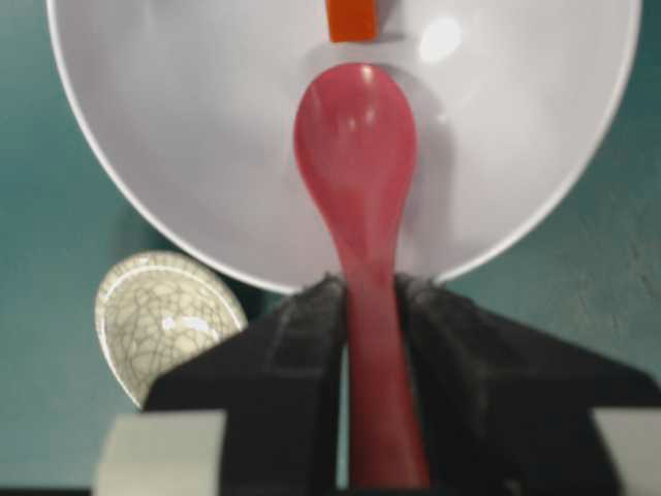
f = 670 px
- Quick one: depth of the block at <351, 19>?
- 21.1 centimeters
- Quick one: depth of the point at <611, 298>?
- 25.8 centimeters
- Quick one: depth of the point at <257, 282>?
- 19.7 centimeters
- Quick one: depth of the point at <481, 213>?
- 19.8 centimeters
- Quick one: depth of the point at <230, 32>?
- 22.4 centimeters
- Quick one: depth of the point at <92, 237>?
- 28.6 centimeters
